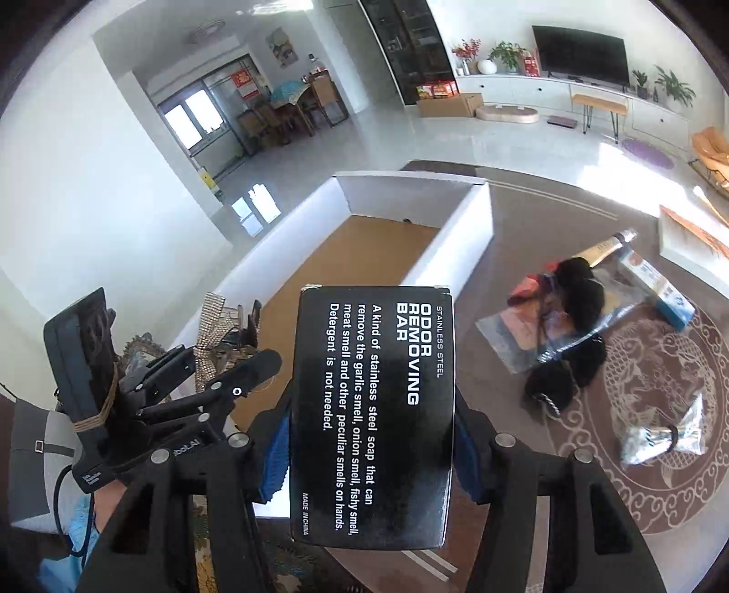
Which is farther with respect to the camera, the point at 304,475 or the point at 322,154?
the point at 322,154

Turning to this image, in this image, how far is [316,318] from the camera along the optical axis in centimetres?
10.5

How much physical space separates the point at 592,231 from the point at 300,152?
12.458ft

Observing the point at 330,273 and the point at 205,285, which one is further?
the point at 205,285

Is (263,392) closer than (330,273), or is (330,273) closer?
(263,392)

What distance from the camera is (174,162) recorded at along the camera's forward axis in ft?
7.920

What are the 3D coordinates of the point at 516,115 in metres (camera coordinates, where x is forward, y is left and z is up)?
(1.751, -1.292, 1.728)

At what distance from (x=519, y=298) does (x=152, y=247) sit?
2.121 meters

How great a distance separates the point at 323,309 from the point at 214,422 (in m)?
0.093

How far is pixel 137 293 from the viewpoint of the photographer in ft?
5.009

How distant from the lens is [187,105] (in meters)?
3.238

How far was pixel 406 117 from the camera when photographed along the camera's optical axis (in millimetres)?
2723

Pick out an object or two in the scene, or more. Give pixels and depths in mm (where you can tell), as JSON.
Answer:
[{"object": "blue-white tube box", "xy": [660, 292]}, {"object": "brown patterned table", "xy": [523, 227], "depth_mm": 399}, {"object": "flat white box", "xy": [692, 241]}]

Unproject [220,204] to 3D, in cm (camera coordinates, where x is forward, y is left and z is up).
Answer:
(305.2, 191.5, 140.0)

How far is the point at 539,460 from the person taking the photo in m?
0.064

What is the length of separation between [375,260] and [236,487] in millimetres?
433

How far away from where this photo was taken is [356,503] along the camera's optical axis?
8.4 cm

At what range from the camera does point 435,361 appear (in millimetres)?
97
